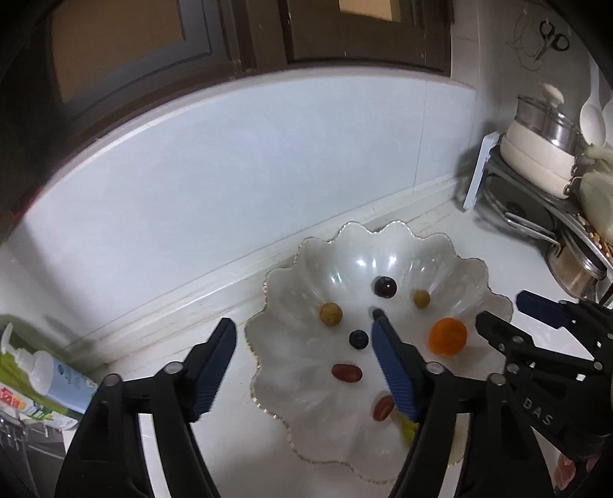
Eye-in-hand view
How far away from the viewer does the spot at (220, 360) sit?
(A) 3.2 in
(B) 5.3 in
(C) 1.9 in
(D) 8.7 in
(A)
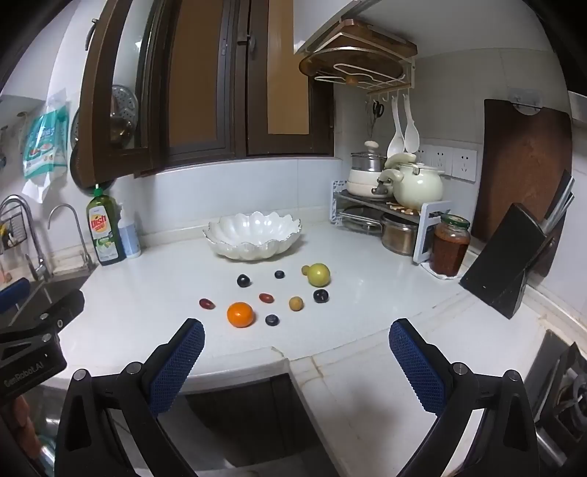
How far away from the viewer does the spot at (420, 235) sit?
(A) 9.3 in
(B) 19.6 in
(B)
